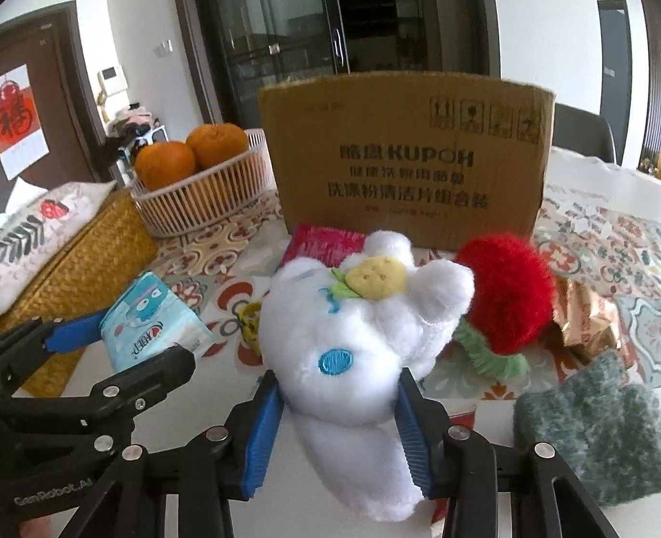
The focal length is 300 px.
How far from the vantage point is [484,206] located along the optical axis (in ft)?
0.691

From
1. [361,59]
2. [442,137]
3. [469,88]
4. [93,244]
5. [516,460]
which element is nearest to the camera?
[516,460]

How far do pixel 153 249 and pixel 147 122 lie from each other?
160.3 cm

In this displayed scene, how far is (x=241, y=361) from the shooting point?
196mm

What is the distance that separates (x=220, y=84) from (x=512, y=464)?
6.217 ft

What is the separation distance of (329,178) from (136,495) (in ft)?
0.792

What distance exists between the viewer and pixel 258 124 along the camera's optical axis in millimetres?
1571

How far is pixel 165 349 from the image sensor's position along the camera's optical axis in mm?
117

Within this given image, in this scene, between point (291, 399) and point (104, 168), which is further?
point (104, 168)

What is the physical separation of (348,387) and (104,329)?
141 millimetres

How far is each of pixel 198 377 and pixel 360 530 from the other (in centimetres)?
14.8

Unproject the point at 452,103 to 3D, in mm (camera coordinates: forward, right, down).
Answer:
(170, 82, -116)

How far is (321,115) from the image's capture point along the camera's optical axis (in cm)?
20.9

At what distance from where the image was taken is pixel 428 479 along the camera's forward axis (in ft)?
0.189

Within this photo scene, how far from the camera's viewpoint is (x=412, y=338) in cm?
10.6

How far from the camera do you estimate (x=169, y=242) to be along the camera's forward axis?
363 millimetres

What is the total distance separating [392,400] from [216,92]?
1.854 meters

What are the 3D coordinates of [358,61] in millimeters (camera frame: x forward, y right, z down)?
(2803, 296, -2381)

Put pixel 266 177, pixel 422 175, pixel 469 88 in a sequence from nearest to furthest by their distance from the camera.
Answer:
1. pixel 469 88
2. pixel 422 175
3. pixel 266 177

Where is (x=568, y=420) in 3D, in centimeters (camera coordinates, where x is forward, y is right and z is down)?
(9.5, 11.5, 6.9)

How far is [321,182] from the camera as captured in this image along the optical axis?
24.8cm

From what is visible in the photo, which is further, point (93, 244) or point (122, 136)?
point (122, 136)

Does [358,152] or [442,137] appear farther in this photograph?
[358,152]
